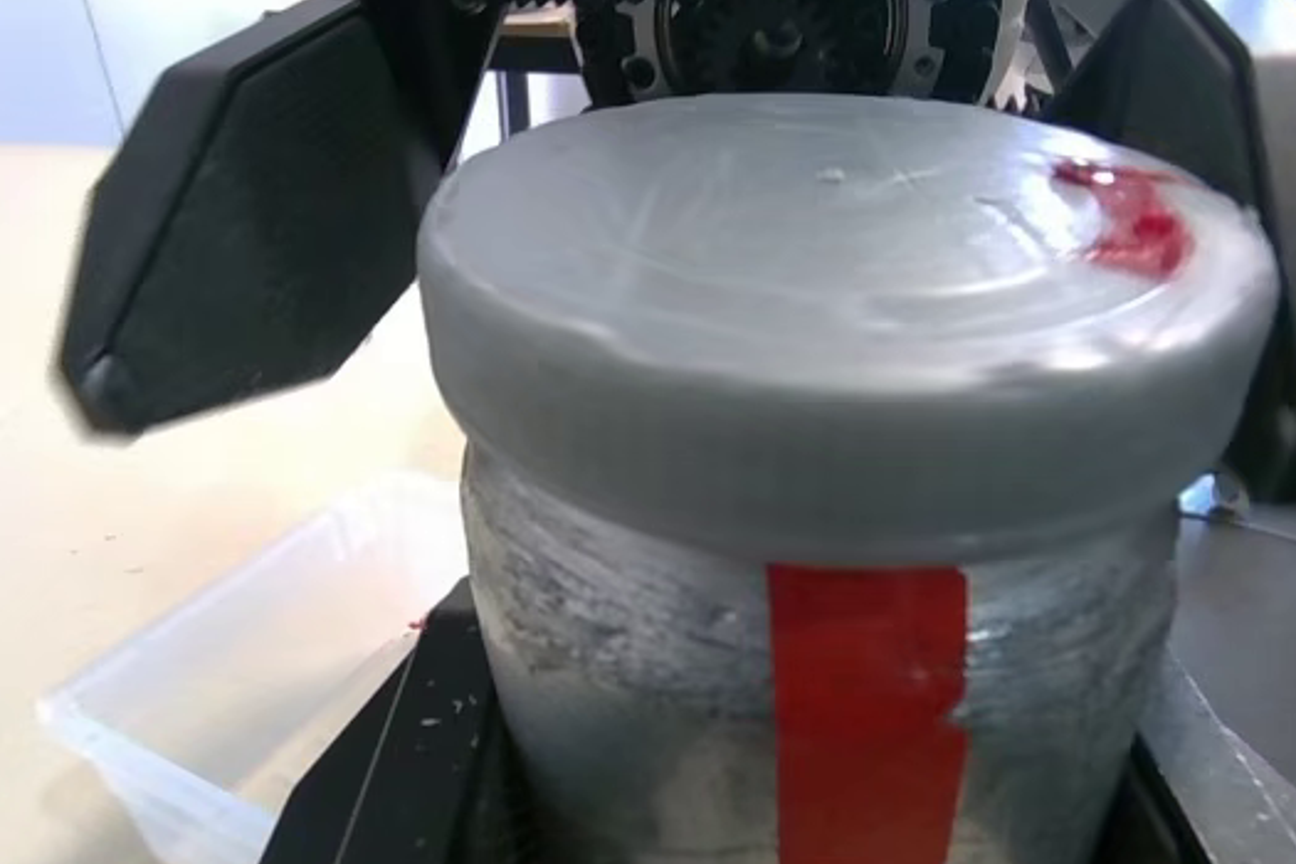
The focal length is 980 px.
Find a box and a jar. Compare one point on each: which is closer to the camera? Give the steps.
Box: at (230, 697), depth ≈ 24.5 cm
Jar: at (825, 793), depth ≈ 5.6 cm
Comparison: 5.6 < 24.5
Answer: jar
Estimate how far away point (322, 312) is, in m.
0.083
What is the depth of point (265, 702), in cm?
24.2
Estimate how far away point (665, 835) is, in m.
0.060
